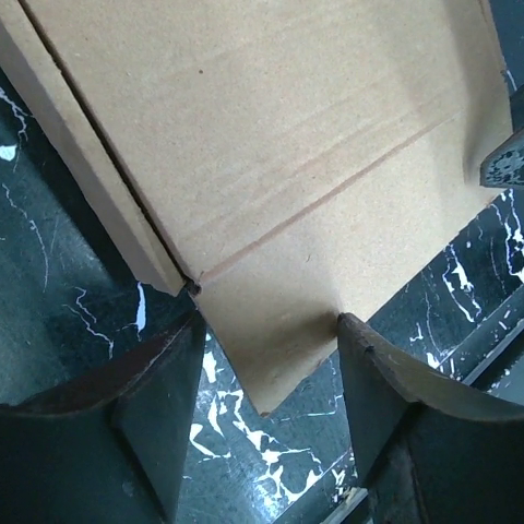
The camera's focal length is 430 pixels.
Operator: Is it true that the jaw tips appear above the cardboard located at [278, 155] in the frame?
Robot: no
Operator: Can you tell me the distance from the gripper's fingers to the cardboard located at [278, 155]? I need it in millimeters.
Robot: 57 mm
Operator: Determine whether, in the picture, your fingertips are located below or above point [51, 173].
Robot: below
